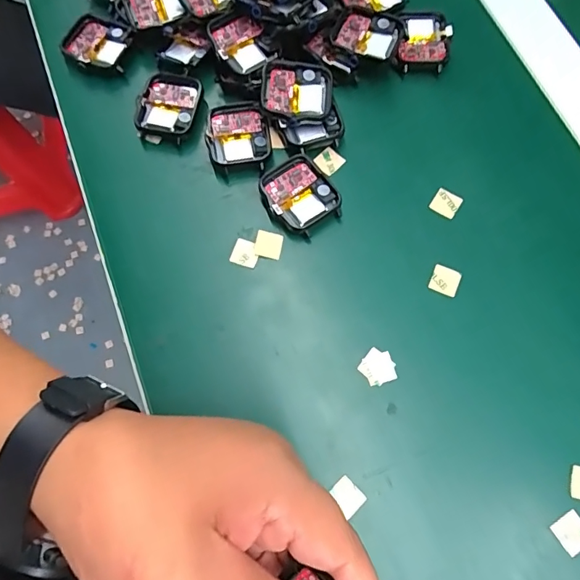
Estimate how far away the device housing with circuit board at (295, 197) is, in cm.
26.8
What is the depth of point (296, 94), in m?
0.27
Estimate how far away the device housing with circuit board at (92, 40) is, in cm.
29.9
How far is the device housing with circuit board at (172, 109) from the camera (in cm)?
28.5
